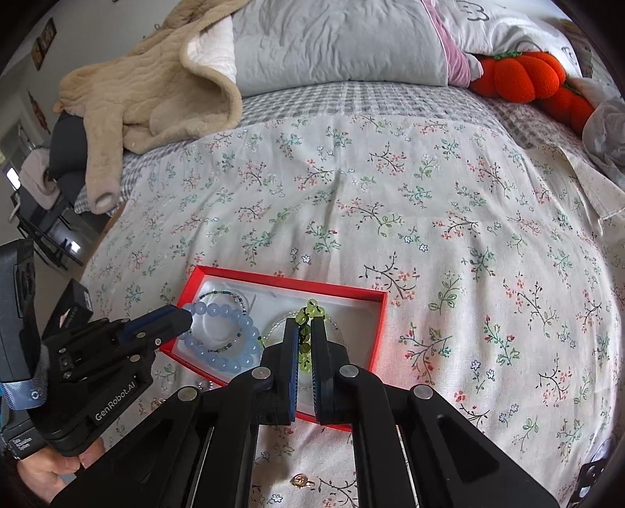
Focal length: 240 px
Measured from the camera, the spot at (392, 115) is 32.4 centimetres away.
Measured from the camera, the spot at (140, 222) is 41.6 centimetres away.
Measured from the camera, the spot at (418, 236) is 23.3 centimetres away.
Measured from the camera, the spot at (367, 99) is 40.6 centimetres away.
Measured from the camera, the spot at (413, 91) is 42.0 centimetres away.
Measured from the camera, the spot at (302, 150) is 35.3 centimetres away.
